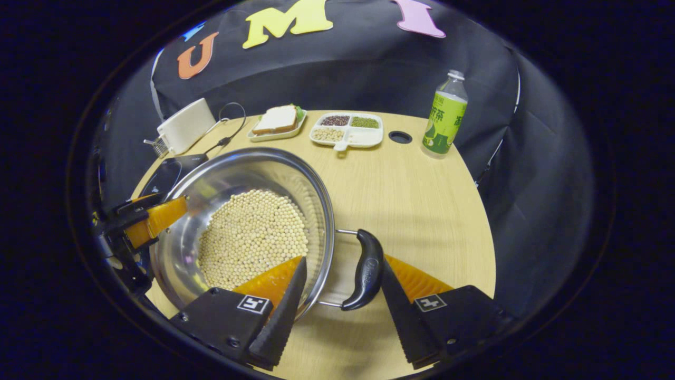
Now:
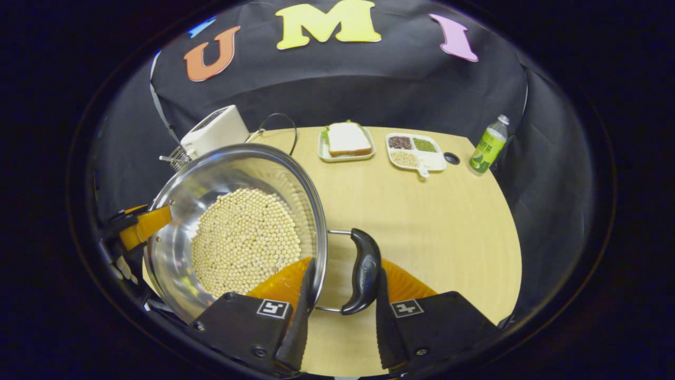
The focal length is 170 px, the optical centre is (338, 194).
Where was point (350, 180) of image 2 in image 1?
hidden
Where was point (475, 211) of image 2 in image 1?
[413, 200]
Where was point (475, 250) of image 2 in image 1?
hidden
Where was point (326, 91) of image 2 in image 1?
[281, 80]
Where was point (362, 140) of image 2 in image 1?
[290, 119]
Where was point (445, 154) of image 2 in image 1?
[392, 132]
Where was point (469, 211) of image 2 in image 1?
[401, 198]
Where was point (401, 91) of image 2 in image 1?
[357, 73]
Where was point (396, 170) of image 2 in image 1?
[316, 146]
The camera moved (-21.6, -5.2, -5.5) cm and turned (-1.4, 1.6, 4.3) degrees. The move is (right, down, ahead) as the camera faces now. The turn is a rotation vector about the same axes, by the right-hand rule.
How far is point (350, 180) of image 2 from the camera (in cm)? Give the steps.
Same point in image 1: hidden, so can't triangulate
Estimated depth ≈ 39.6 cm
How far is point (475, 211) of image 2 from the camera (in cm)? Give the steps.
Same point in image 1: (413, 200)
Lens distortion: too large to triangulate
Estimated depth ≈ 30.8 cm
